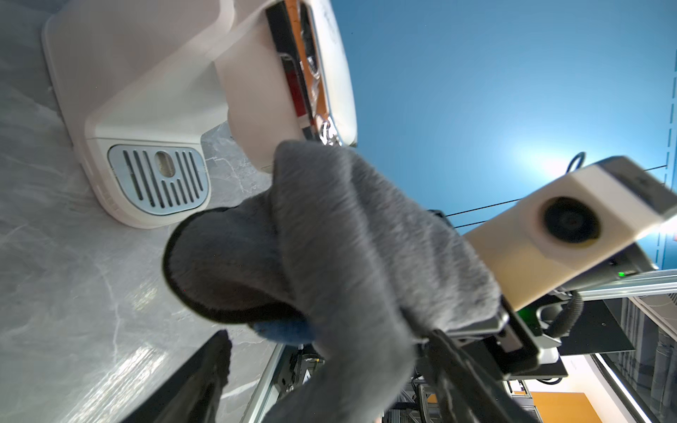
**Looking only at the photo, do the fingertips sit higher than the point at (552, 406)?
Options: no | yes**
yes

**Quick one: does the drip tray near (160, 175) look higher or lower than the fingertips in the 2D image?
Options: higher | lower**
higher

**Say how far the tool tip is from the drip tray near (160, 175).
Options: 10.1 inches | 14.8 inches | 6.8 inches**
10.1 inches

